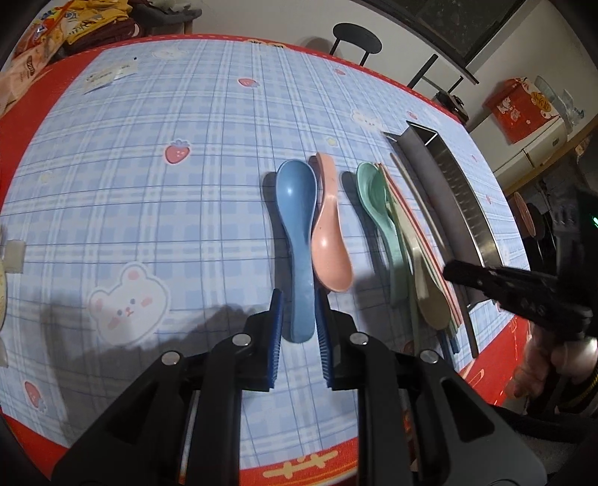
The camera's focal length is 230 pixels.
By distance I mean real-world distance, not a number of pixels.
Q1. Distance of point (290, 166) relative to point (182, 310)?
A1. Approximately 144 mm.

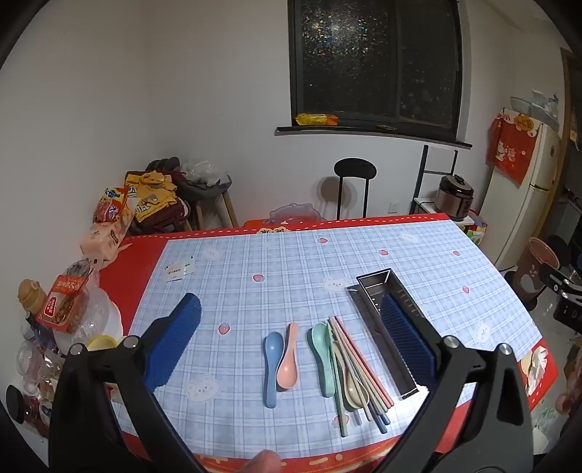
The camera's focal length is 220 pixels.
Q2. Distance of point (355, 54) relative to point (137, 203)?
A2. Approximately 1501 mm.

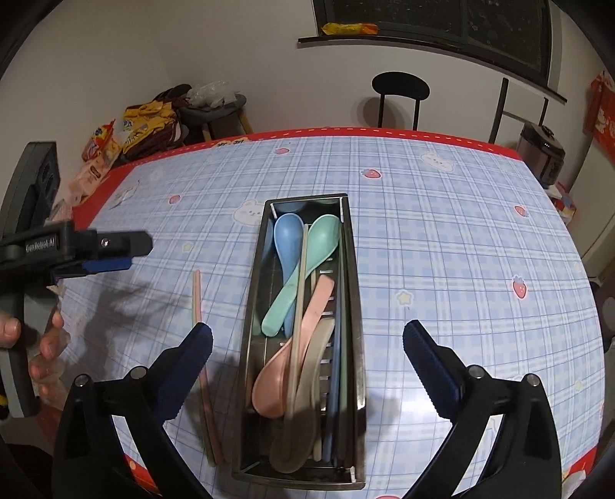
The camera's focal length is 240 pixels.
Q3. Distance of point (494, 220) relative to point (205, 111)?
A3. Approximately 1090 mm.

